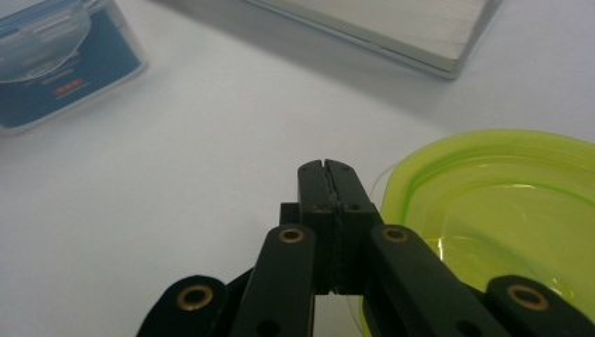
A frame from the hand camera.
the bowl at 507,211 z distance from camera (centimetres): 14.2
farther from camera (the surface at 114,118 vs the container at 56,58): surface at 114,118
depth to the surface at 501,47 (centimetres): 21.1
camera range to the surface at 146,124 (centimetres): 21.1
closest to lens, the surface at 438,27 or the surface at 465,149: surface at 465,149
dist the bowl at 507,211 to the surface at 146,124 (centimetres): 22.0
